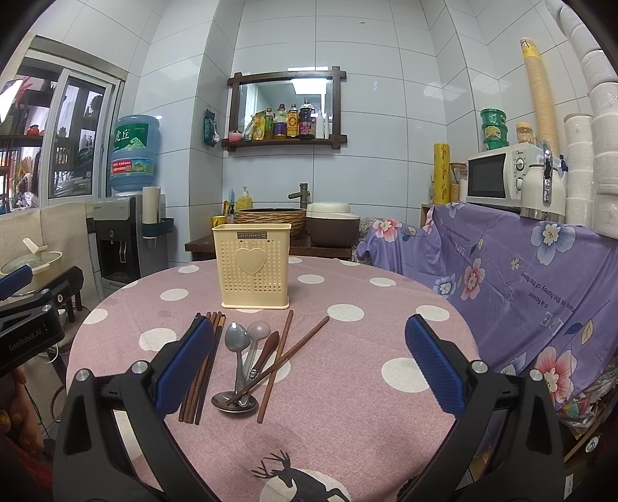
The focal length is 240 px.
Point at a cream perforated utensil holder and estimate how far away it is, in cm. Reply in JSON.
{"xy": [252, 253], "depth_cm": 41.5}
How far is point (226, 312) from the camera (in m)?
0.42
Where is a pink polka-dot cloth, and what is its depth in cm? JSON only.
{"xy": [357, 419], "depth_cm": 19.2}
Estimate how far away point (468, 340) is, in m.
0.30
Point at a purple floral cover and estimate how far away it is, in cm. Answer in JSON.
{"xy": [477, 253], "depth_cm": 72.7}
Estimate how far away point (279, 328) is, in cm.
37.5
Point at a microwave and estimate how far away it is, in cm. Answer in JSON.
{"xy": [496, 173], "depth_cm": 71.7}
